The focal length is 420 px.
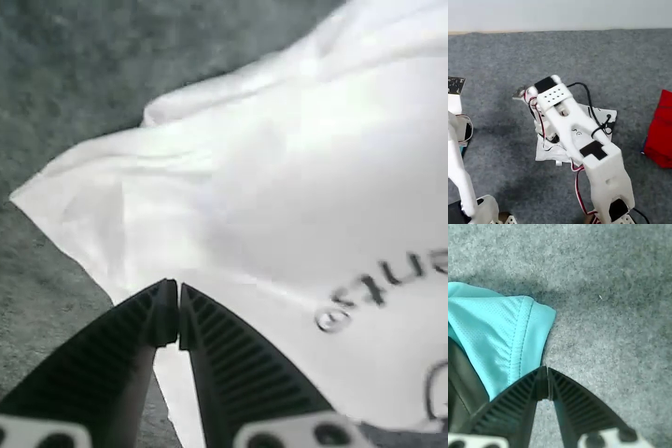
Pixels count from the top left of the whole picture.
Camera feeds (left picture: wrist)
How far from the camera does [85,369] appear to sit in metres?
0.09

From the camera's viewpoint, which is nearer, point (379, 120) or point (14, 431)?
point (14, 431)

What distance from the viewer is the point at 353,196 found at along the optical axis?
13.4 centimetres

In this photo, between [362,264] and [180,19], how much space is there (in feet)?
0.31

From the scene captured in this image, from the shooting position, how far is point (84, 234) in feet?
0.49

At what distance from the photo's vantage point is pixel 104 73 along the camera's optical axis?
116mm

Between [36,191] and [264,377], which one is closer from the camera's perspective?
[264,377]

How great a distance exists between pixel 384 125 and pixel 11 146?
0.11 meters

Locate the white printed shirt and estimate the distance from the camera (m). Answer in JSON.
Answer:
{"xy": [301, 169], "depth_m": 0.131}

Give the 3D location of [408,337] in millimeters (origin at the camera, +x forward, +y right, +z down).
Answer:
(162, 69, 43)

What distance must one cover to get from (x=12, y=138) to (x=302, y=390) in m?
0.11

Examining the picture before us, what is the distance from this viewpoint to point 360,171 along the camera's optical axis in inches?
5.09

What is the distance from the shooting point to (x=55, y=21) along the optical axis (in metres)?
0.11

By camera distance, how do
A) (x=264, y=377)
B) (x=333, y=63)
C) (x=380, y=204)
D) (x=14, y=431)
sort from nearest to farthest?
(x=14, y=431), (x=264, y=377), (x=333, y=63), (x=380, y=204)

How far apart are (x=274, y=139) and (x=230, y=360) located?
6.4cm

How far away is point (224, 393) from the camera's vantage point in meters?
0.09

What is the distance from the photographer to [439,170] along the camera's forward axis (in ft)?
0.42

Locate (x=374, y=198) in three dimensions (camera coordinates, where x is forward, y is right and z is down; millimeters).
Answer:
(134, 47, -8)
